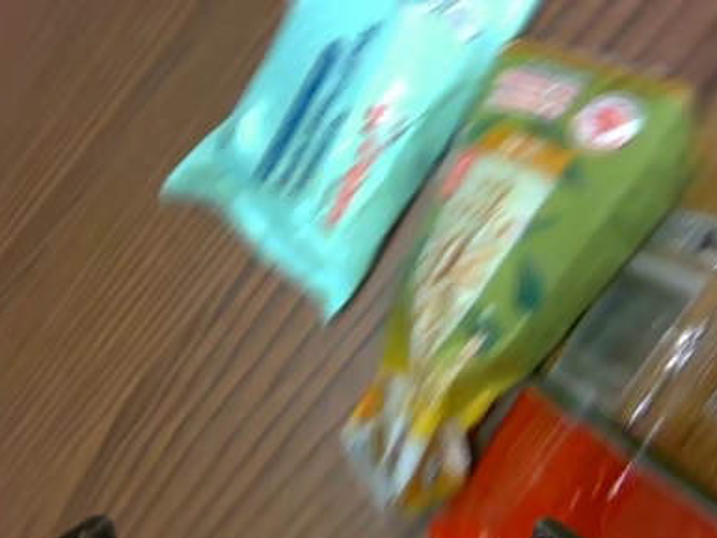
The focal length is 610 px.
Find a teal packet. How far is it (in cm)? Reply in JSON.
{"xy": [313, 164], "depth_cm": 20.3}
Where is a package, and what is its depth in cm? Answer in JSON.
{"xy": [567, 166], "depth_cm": 15.1}
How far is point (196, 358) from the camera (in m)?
0.25
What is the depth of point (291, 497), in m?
0.24
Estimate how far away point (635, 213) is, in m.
0.16
